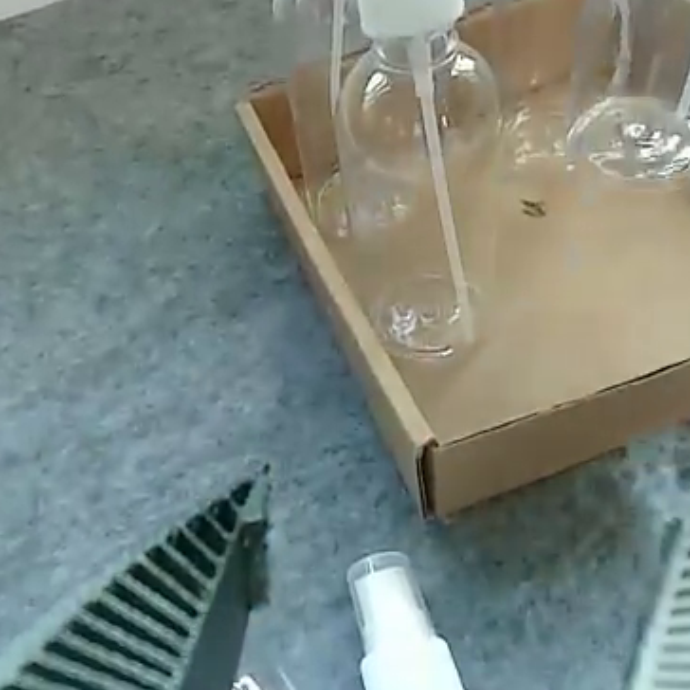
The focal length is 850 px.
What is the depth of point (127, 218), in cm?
31.9
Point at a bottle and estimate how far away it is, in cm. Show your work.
Position in the image: (417, 118)
Edge pixels: (338, 136), (499, 136)
Apparent size = 499 - 338 = 161 px
True size: about 4.0 cm
Depth = focal length * true size / apparent size = 850 * 4.0 / 161 = 21.1 cm
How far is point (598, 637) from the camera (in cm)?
20.9
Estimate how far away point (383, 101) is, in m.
0.198
